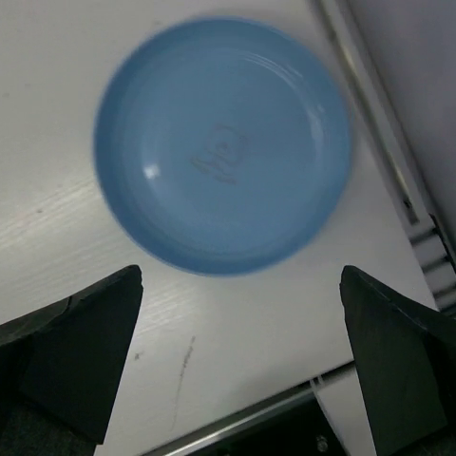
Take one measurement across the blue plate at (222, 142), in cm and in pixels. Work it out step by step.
Physical span ~ 20.0 cm
Edge pixels: (94, 146), (350, 146)
Span in the image = 350 - 94 = 256 px
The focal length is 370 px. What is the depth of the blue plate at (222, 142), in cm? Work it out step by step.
Depth = focal length * physical span / span in the image = 370 * 20.0 / 256 = 28.9 cm
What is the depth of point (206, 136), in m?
0.308
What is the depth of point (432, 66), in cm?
27.1
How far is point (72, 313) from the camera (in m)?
0.095
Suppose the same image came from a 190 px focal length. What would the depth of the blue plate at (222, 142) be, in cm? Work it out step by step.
Depth = focal length * physical span / span in the image = 190 * 20.0 / 256 = 14.8 cm
